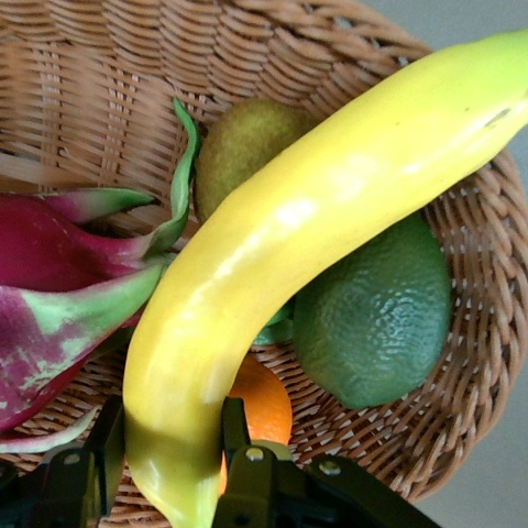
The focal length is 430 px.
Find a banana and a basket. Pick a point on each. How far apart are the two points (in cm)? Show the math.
Banana: pixel (287, 242), depth ≈ 12.6 cm
Basket: pixel (67, 109), depth ≈ 21.4 cm
Difference across the image ≈ 11.8 cm
Depth difference = 21.4 - 12.6 = 8.8 cm
Distance = sqrt(difference across the image^2 + depth difference^2) = sqrt(11.8^2 + 8.8^2) = 14.7 cm
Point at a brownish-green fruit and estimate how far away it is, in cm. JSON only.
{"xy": [249, 138], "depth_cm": 16.3}
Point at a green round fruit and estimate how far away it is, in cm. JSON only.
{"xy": [375, 319], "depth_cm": 15.6}
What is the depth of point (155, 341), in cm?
13.6
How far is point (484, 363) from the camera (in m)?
0.168
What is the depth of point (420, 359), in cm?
15.9
